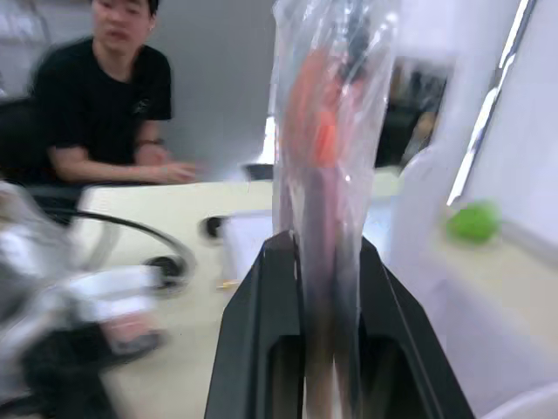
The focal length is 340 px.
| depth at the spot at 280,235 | 79mm. |
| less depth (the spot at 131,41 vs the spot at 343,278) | The spot at 343,278. |
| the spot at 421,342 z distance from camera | 61mm. |
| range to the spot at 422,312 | 66mm. |
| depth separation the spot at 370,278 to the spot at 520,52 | 681mm. |
